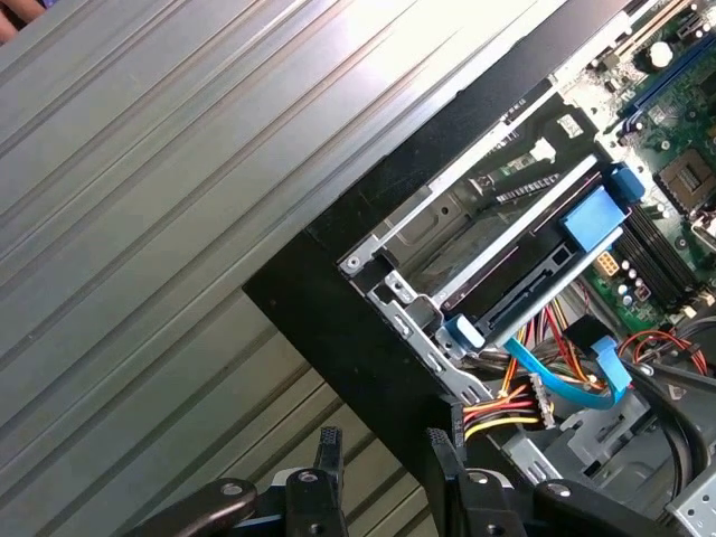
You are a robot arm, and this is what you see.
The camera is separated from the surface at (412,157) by 183 millimeters.
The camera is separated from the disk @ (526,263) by 210 millimeters.
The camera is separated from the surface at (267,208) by 352 millimeters.
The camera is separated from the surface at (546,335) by 330 millimeters.
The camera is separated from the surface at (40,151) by 334 millimeters.
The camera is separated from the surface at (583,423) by 314 millimeters.
